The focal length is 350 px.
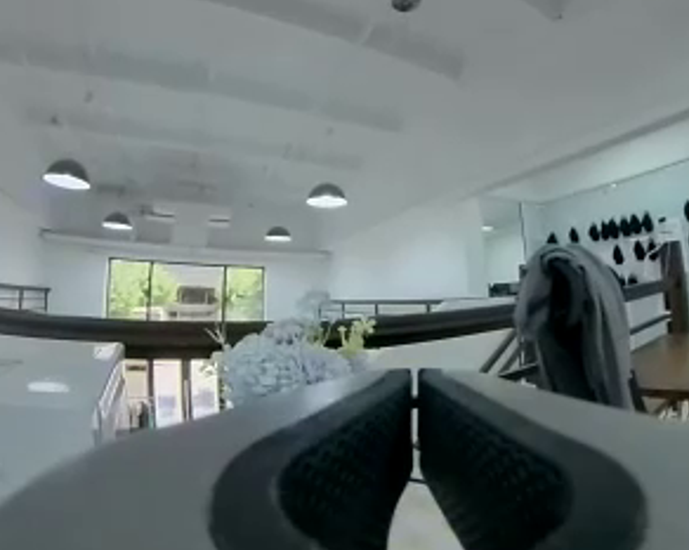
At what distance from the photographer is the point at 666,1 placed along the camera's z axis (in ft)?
4.688

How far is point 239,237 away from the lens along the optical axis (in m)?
6.170

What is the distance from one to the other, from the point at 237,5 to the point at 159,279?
4.518 meters

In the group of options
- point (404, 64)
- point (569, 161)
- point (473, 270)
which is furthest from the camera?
point (473, 270)

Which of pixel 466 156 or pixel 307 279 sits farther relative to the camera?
pixel 307 279

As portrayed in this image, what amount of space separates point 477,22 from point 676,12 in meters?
1.798

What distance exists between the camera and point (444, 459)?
0.099 metres

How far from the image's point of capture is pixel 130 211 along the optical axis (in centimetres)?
567.4

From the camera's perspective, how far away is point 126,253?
567.6 centimetres

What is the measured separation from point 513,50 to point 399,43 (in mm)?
1199

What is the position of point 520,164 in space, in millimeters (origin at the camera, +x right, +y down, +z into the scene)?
(1652, -1006, 2954)

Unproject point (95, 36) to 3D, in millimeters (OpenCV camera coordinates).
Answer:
(-2736, -2275, 2875)

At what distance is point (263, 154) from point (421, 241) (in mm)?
2692

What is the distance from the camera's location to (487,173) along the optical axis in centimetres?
335.2

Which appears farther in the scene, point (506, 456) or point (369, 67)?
point (369, 67)

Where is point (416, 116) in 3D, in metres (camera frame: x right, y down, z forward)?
(0.941, -2.121, 4.378)

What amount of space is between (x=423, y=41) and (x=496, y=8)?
853mm

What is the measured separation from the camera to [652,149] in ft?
8.861

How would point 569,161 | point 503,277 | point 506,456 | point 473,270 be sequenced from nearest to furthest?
point 506,456, point 569,161, point 473,270, point 503,277

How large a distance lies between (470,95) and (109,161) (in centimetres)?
540.6

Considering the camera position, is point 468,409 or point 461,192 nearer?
point 468,409

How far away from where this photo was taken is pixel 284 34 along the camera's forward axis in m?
2.993

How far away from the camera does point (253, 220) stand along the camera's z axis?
6258 millimetres
